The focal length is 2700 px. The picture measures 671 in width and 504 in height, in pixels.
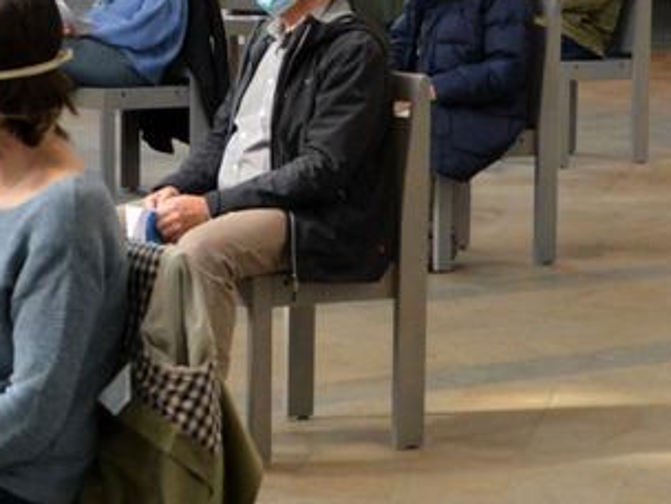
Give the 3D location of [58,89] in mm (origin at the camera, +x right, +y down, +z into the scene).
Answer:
(-389, -228, 3784)

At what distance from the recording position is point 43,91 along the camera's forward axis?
3757 millimetres

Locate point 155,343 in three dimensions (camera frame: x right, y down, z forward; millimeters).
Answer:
(-244, 124, 3654)

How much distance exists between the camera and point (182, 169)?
6.74 meters

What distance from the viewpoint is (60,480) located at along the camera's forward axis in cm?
369

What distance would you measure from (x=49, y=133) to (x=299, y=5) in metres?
2.70

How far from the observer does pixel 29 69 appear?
3.75 m

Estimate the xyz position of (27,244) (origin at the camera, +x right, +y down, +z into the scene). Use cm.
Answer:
(-42, -1, 364)

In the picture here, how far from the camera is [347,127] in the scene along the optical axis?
6271mm

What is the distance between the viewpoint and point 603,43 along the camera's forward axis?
11.8m

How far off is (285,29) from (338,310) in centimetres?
224

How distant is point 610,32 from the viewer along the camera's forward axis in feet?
38.6

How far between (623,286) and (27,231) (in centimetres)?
563

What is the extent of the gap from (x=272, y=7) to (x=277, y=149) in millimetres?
337

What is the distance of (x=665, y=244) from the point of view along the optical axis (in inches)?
395

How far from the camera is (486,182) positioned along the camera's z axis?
1202cm
